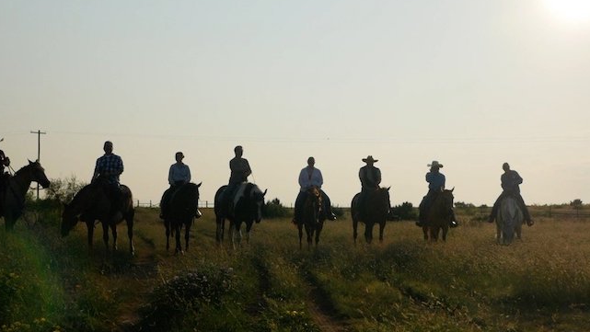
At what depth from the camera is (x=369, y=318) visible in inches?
423

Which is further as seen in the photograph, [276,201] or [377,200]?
[276,201]

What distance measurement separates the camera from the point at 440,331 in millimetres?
8690

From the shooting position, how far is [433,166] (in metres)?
25.1

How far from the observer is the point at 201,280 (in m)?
11.8

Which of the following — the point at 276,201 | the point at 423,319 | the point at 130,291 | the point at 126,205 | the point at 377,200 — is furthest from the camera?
the point at 276,201

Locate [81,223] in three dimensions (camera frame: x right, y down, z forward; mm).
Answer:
(-8320, 2265, 30727)

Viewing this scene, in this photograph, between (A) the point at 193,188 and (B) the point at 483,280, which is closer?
(B) the point at 483,280

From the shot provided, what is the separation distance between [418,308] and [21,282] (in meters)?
5.47

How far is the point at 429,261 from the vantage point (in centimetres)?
1623

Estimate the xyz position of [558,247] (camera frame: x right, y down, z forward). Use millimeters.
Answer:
(6412, 2001, 19711)

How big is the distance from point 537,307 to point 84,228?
1931 cm

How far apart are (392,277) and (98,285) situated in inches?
209

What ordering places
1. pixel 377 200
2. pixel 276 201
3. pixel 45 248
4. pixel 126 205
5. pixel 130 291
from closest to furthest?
1. pixel 130 291
2. pixel 45 248
3. pixel 126 205
4. pixel 377 200
5. pixel 276 201

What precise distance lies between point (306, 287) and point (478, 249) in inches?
276

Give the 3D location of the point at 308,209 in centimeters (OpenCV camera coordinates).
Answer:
(37, 119, 2191)

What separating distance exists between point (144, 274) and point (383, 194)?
942 centimetres

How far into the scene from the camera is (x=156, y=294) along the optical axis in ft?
37.0

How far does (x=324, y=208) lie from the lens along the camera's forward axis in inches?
891

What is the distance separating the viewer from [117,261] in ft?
58.8

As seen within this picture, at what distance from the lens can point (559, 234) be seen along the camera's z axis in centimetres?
2795

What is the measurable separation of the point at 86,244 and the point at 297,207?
590 centimetres
